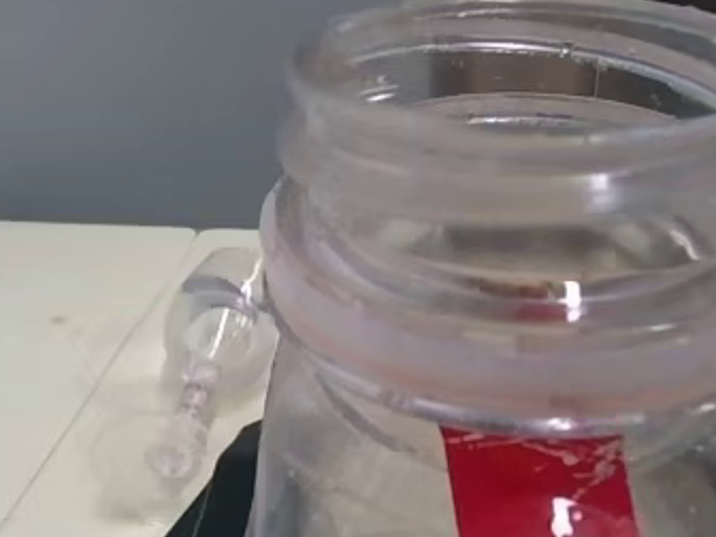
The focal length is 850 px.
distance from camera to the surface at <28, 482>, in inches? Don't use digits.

seventeen inches

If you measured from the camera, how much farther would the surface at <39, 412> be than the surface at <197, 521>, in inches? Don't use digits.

sixteen inches

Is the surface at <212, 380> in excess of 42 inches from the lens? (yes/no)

no

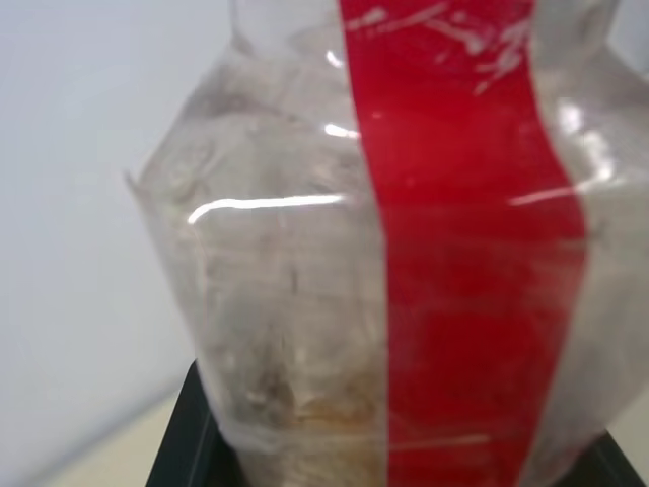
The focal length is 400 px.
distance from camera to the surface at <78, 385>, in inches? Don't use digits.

nineteen inches

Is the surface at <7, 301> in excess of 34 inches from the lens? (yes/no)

no

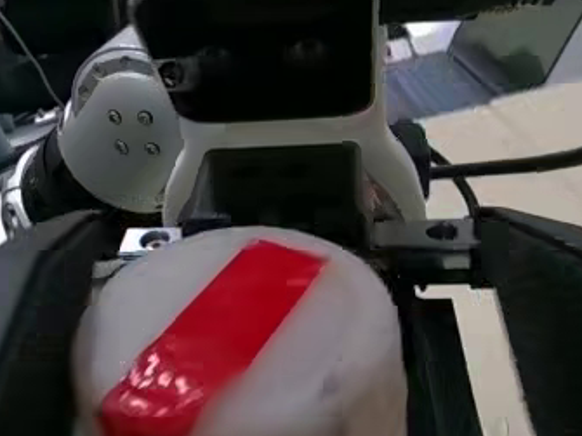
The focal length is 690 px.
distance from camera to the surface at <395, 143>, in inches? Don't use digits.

six inches

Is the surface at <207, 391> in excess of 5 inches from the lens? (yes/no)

no

